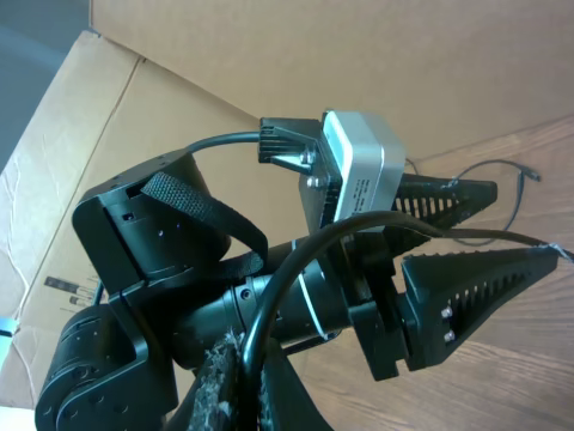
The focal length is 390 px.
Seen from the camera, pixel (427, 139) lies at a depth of 81.2 cm.
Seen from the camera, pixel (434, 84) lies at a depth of 65.5 cm.
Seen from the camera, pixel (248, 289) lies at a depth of 21.5 cm.
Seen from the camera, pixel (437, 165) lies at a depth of 87.5 cm.
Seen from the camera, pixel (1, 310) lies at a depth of 77.7 cm.
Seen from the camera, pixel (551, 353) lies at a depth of 55.3 cm.
